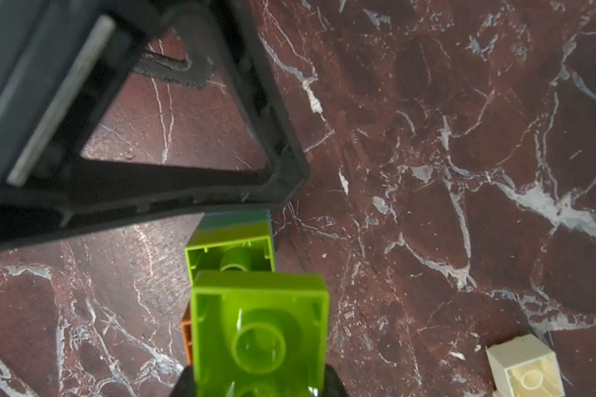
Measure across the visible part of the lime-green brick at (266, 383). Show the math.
Real span ≈ 3.1 cm
Edges: (196, 383), (323, 383)
Span in the image = 323 − 196 = 127 px
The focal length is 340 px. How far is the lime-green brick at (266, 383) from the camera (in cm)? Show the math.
Distance from the camera = focal length × real span ÷ span in the image = 340 × 3.1 ÷ 127 = 8.3 cm
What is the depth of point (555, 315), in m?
0.23
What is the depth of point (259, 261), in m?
0.13
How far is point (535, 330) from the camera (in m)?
0.24
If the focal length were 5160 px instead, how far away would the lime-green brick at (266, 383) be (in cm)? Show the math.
Distance from the camera = focal length × real span ÷ span in the image = 5160 × 3.1 ÷ 127 = 126.0 cm
